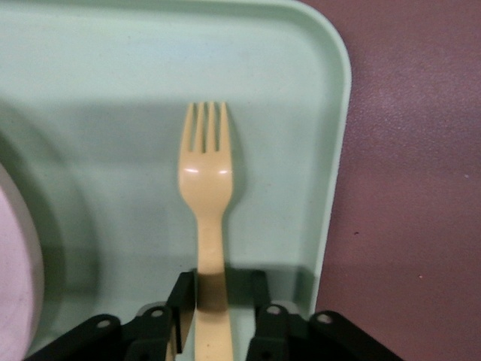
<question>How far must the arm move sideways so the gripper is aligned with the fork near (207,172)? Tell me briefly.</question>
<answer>0.6 cm to the left, roughly.</answer>
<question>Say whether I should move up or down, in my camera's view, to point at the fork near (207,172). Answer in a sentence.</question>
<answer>The answer is up.</answer>
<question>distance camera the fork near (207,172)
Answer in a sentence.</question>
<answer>I'd say 13.4 cm.</answer>
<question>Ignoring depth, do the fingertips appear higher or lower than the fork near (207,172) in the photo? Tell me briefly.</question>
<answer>In the photo, the fingertips appear lower than the fork near (207,172).</answer>
